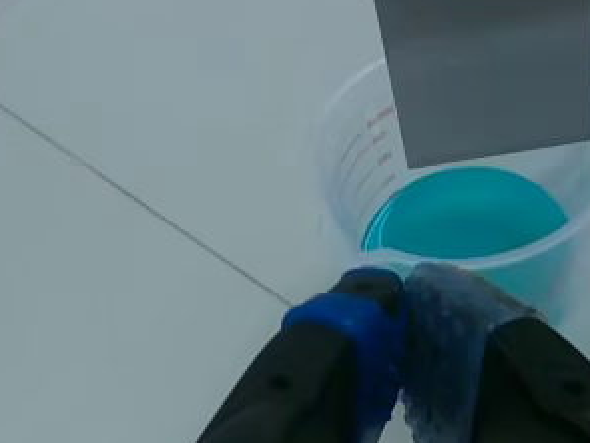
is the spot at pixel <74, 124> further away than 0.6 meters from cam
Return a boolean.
false
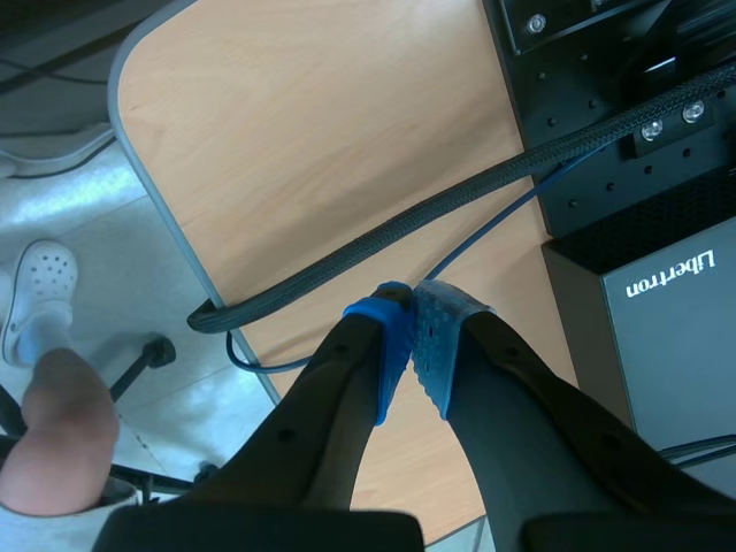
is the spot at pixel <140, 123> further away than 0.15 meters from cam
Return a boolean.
true
